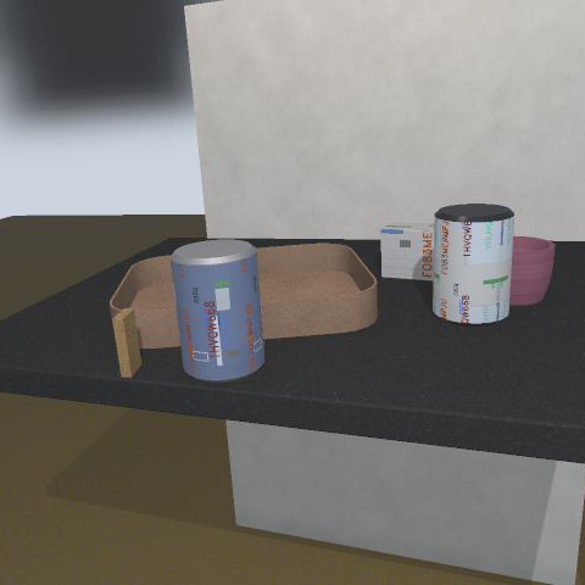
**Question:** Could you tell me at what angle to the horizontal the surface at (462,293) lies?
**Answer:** 90 degrees.

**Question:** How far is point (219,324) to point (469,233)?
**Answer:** 25 cm.

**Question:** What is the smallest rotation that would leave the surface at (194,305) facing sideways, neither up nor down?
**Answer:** 0 degrees.

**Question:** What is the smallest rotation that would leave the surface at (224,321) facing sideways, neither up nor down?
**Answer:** 0 degrees.

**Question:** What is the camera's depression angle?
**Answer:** 18 degrees.

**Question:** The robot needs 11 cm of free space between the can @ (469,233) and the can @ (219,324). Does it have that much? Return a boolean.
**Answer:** True

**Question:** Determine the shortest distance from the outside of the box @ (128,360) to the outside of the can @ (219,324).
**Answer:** 4 cm.

